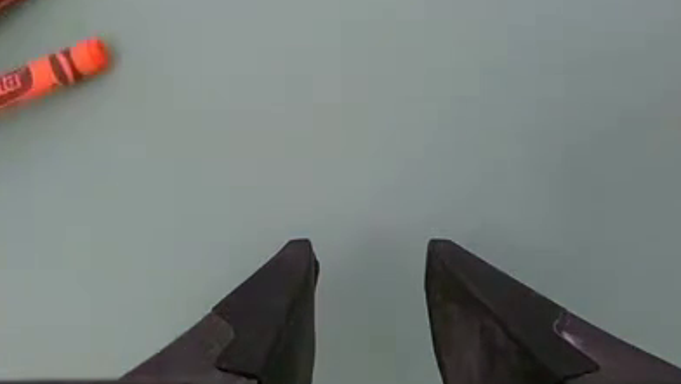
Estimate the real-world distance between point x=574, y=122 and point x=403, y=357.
approx. 2.6in
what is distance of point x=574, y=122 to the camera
approx. 5.0in
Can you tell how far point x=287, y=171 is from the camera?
approx. 5.5in
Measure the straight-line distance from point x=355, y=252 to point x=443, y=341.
approx. 1.7in
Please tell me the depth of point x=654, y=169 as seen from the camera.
approx. 4.9in
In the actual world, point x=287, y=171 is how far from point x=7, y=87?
approx. 3.2in
